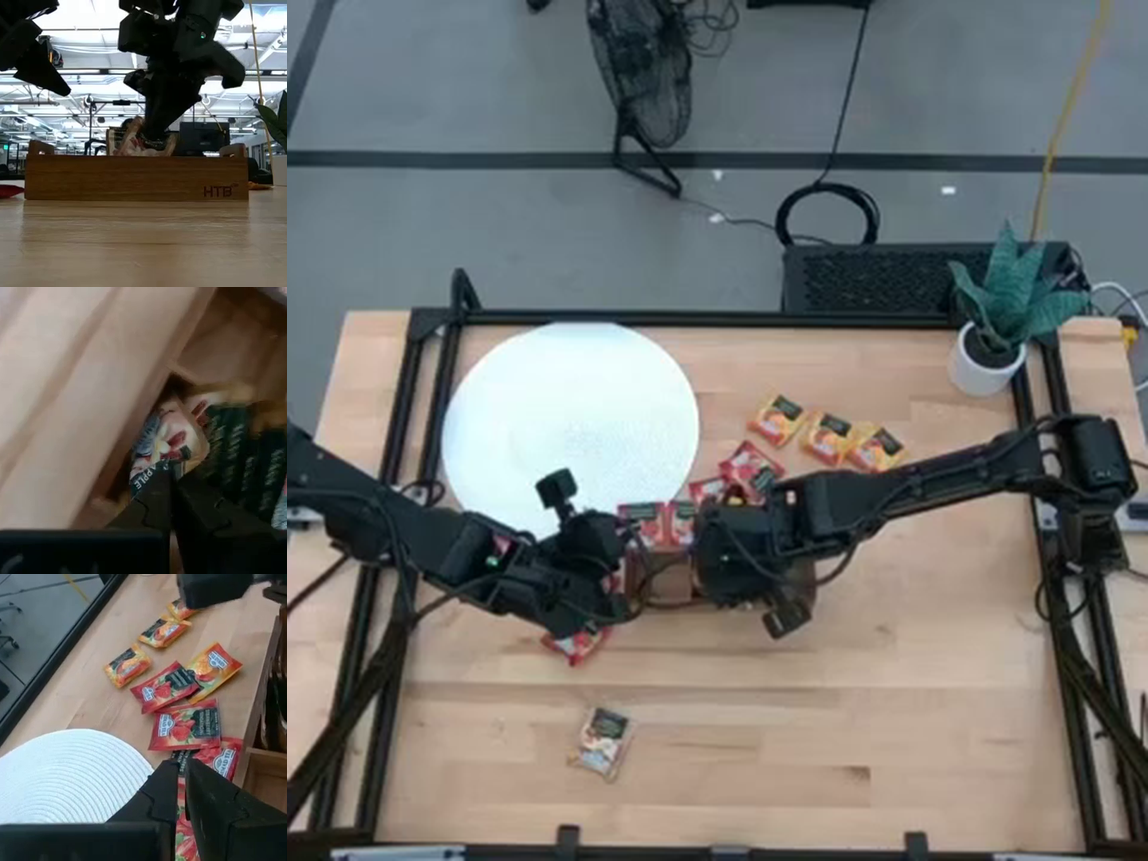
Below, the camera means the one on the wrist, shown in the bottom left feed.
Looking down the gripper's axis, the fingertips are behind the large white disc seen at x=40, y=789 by 17.0 cm.
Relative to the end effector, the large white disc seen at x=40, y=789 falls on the left.
